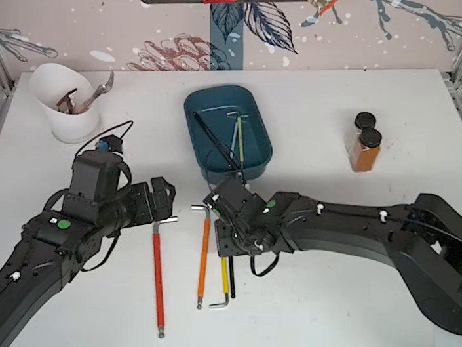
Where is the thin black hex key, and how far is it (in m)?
(230, 161), 1.062 m
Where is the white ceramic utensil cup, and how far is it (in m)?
(65, 94), 1.049 m
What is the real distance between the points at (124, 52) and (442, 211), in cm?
88.8
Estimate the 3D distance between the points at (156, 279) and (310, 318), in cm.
29.1
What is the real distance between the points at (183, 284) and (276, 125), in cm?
43.4
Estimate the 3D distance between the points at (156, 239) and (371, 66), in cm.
72.8
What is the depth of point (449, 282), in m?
0.492
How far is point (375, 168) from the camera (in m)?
1.051
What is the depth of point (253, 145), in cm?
109.4
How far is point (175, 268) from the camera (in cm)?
91.1
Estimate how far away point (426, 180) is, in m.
1.043
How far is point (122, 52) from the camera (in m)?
1.232
